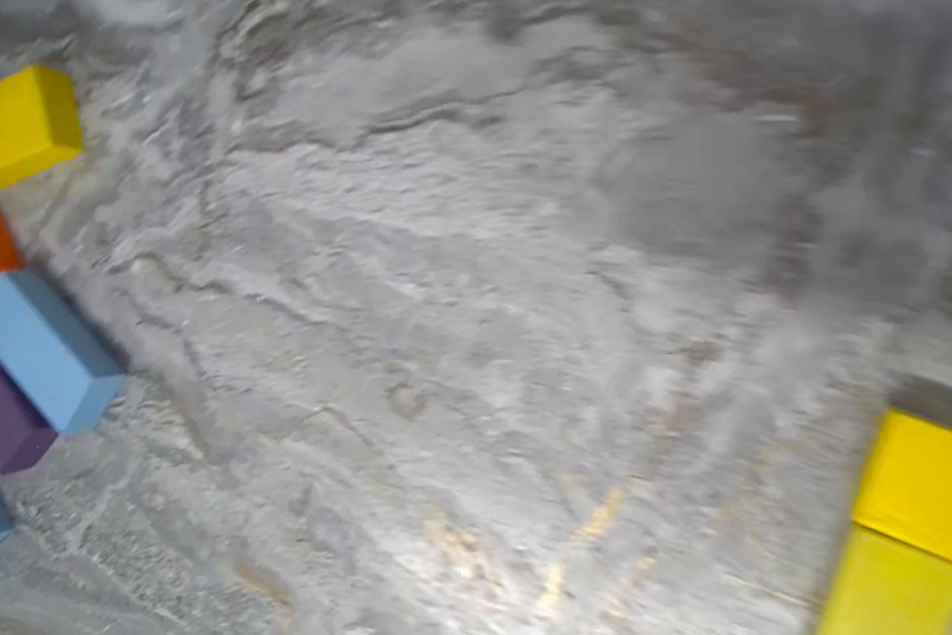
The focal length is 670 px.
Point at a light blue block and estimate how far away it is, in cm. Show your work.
Pixel: (33, 333)
Opposite edges: (12, 379), (80, 320)
Span in pixels = √((80 − 12)² + (379 − 320)²) = 90 px
Real span ≈ 3.4 cm
Depth = focal length × real span ÷ span in pixels = 670 × 3.4 ÷ 90 = 25.3 cm
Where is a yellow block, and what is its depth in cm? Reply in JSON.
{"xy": [6, 132], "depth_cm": 26.0}
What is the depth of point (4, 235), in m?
0.28
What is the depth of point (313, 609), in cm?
24.7
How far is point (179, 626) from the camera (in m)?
0.27
